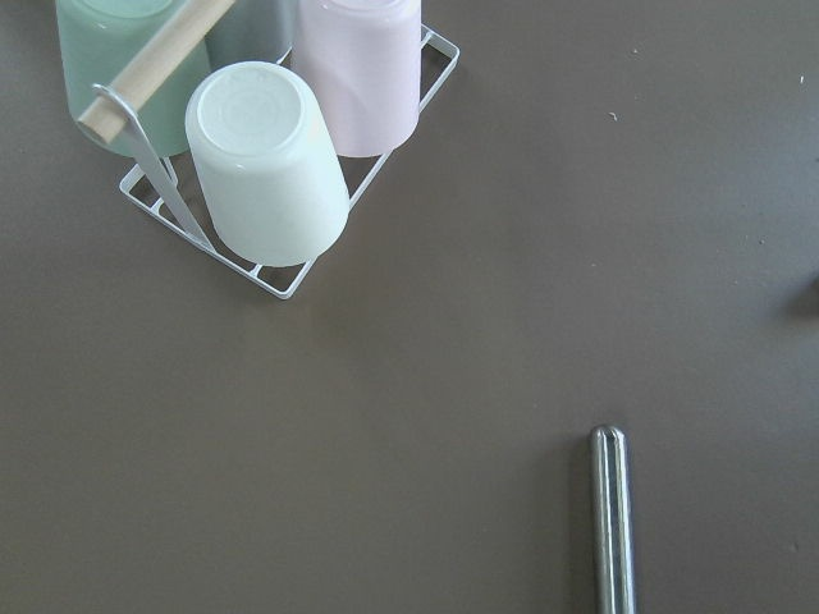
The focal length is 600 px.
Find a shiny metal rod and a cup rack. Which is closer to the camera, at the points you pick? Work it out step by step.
Shiny metal rod: pixel (609, 459), depth ≈ 38.7 cm
Cup rack: pixel (151, 169), depth ≈ 28.8 cm
Compare the depths: 28.8 < 38.7
Answer: cup rack
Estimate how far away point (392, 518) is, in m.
0.38
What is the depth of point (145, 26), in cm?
25.7
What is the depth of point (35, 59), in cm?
41.6
